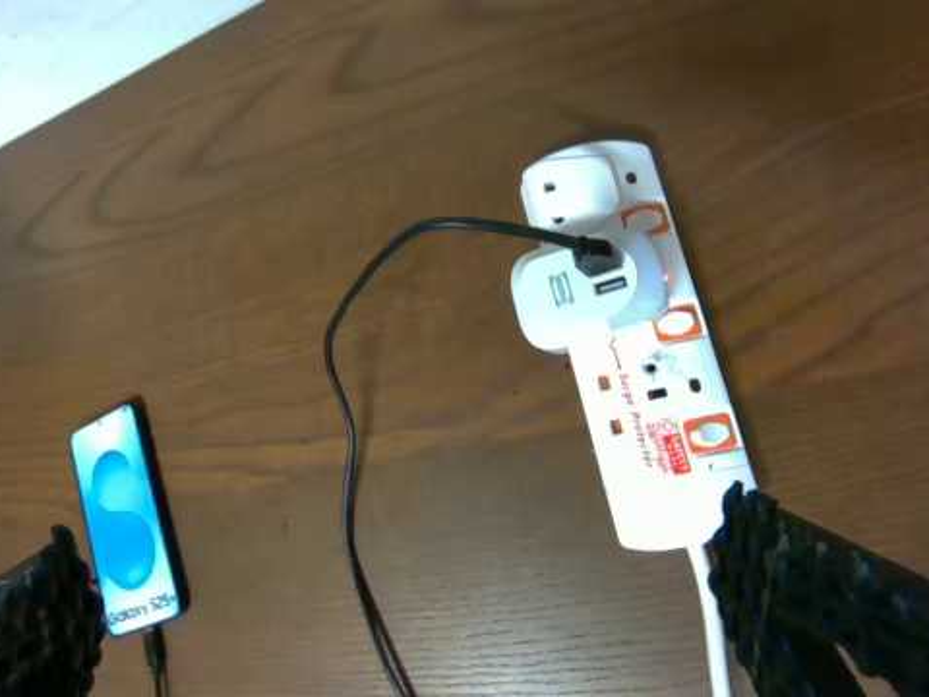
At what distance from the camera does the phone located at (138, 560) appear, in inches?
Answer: 17.6 inches
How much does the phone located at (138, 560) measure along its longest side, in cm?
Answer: 15.6 centimetres
